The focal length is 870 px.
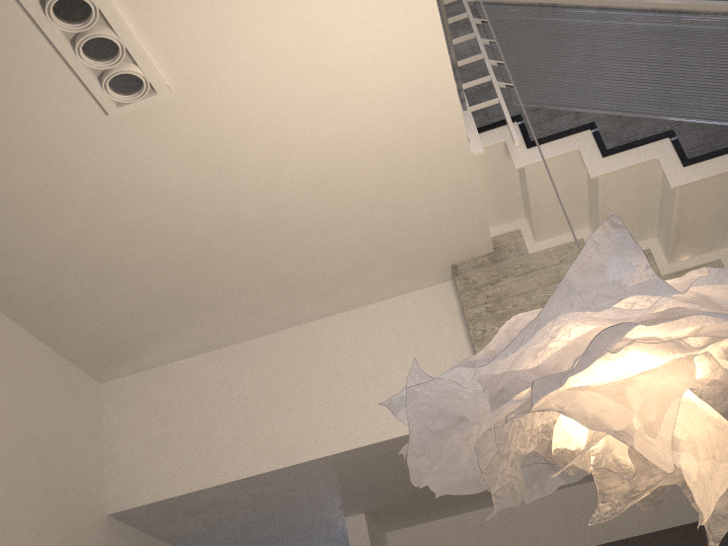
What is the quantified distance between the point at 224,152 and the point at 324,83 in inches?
21.5

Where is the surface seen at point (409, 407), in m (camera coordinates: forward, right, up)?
(1.80, 0.09, -0.28)

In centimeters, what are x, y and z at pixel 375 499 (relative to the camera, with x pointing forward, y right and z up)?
(557, 7, -144)

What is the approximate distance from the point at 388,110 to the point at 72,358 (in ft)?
8.13

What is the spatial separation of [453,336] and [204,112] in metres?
2.06

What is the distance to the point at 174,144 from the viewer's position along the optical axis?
359 centimetres

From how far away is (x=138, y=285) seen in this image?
4.44 meters

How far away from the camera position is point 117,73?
3.16 meters

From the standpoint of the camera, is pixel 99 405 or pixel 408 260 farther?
pixel 99 405

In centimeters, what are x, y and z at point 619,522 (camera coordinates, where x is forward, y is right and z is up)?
(601, 173, -169)

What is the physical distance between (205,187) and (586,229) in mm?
2097

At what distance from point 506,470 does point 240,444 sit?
10.4ft

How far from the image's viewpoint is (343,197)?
415 centimetres

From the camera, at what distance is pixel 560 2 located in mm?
4413

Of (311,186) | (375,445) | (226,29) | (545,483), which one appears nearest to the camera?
(545,483)

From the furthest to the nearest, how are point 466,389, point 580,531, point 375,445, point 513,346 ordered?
1. point 580,531
2. point 375,445
3. point 466,389
4. point 513,346

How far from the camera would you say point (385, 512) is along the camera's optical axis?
589 cm

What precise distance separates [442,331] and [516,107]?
4.72 ft

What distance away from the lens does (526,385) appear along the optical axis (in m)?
1.64

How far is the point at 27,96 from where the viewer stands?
126 inches

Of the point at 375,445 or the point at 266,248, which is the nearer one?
the point at 266,248

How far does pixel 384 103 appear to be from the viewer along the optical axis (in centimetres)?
364

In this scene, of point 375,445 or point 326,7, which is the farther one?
point 375,445
